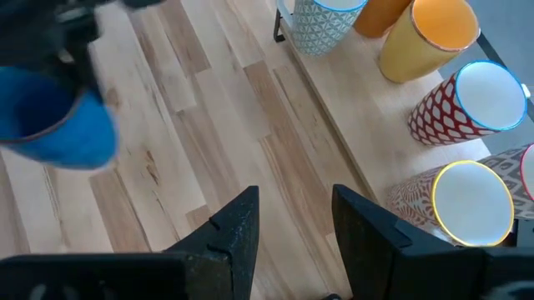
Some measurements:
**Question:** Would the blue mug seen at x=58, y=130 be in the half of this photo touching the neighbouring image if the neighbour went on the right?
A: no
B: yes
**Answer:** A

**Question:** Which side edge of the image is the red-patterned mug seen at x=473, y=107 not nearer to than the blue mug seen at x=58, y=130, left or right?
A: right
B: left
**Answer:** B

**Question:** If a crop box centered on the blue-rimmed mug seen at x=321, y=20 were slid until it was centered on the red-patterned mug seen at x=473, y=107, would it slide right or left?
A: left
B: right
**Answer:** B

